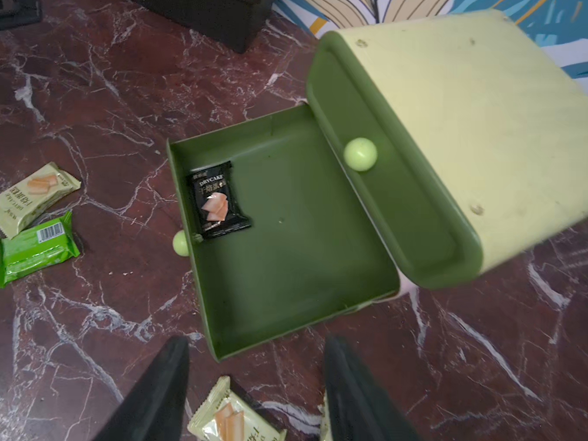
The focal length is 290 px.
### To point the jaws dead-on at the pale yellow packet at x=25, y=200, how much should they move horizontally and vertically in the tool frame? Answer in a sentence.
You'd move 0.263 metres left and 0.078 metres down.

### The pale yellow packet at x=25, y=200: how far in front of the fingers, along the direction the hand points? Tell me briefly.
The pale yellow packet at x=25, y=200: 0.225 metres.

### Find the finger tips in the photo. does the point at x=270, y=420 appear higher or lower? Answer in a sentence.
In the photo, the point at x=270, y=420 appears lower than the finger tips.

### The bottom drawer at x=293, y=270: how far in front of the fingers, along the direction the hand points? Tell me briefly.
The bottom drawer at x=293, y=270: 0.168 metres.

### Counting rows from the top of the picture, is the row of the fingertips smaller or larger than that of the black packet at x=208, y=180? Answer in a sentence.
The row number is larger for the fingertips.

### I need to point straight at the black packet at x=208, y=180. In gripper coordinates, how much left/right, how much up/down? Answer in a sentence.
You'd move 0.054 metres left and 0.055 metres down.

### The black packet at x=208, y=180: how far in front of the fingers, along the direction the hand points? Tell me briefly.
The black packet at x=208, y=180: 0.229 metres.

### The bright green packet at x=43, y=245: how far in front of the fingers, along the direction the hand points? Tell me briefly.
The bright green packet at x=43, y=245: 0.191 metres.

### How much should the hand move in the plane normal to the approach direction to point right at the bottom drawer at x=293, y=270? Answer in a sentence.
Move 0.036 metres right and 0.121 metres down.

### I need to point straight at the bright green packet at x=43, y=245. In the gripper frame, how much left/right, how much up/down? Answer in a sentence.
You'd move 0.231 metres left and 0.111 metres down.

